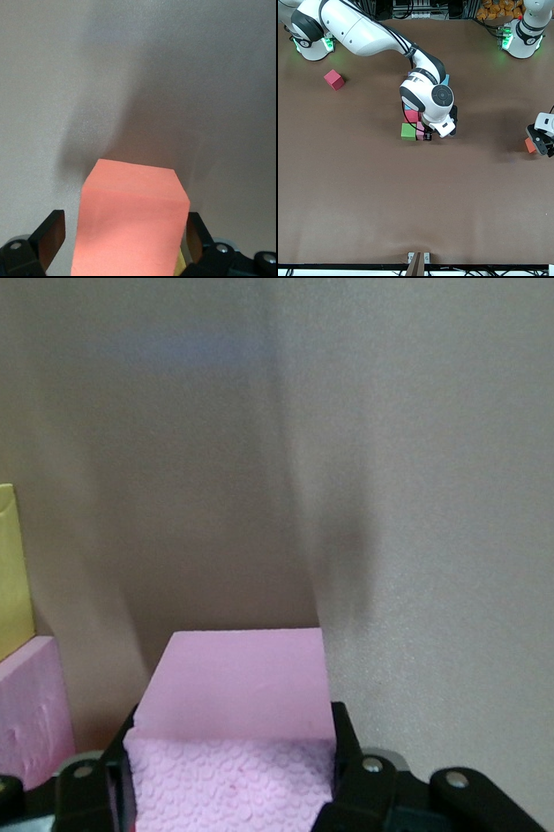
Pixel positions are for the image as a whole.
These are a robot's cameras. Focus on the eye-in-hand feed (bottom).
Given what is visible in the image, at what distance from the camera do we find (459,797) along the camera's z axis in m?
0.099

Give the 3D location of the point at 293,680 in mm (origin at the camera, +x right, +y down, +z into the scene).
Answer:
(5, 40, 141)

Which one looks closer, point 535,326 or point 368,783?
point 368,783

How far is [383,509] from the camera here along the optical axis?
170 millimetres

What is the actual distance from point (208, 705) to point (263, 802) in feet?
0.098

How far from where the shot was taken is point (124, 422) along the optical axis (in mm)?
166

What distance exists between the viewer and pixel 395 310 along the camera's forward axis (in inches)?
6.06

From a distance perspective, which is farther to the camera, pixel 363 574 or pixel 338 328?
pixel 363 574

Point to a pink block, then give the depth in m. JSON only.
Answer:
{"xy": [239, 721], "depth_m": 0.123}

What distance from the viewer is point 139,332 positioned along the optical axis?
15.9 cm

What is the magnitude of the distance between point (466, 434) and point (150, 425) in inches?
4.58

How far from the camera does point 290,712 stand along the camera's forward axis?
12.6 centimetres

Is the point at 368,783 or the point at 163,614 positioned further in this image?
the point at 163,614

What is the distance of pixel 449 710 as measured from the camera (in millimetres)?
189

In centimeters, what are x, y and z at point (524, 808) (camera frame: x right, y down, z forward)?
(11.1, 11.3, 19.9)

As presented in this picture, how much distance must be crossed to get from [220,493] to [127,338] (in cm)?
6.4

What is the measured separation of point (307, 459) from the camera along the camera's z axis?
167mm

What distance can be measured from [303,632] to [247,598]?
2.7 cm
